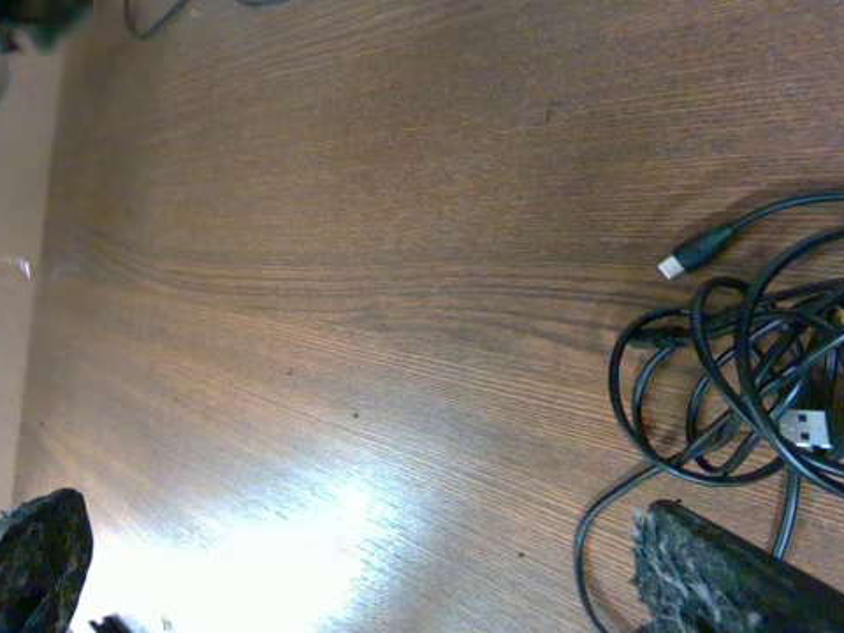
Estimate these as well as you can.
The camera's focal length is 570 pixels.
How far ahead, along the approach direction, is the silver-tipped plug at pixel <677, 264> from the gripper fingers?
approx. 13.6 cm
